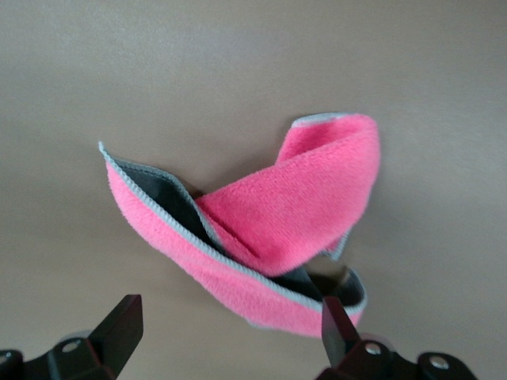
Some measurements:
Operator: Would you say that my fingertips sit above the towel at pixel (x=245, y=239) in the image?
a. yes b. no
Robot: b
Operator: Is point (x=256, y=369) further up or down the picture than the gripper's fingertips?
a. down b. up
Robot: a
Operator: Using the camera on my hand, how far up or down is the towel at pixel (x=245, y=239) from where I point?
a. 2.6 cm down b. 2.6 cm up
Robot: b
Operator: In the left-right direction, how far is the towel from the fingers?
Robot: 0.5 cm right.
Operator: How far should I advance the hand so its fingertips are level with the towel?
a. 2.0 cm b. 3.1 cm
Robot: b
